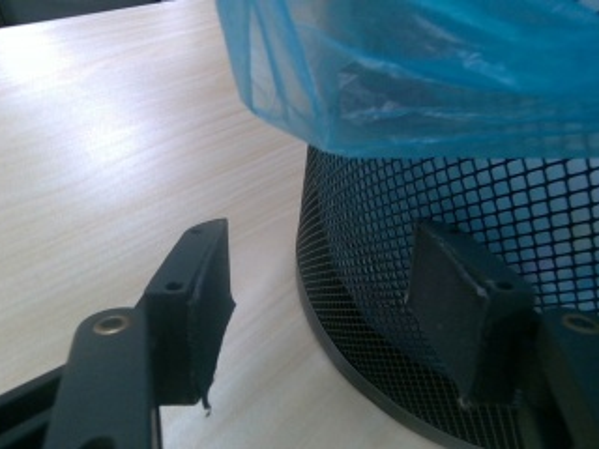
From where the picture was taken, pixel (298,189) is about 27.7 centimeters away.
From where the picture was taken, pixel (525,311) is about 6.9 centimeters away.
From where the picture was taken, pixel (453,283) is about 8.0 centimeters away.
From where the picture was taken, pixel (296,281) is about 22.5 centimeters away.
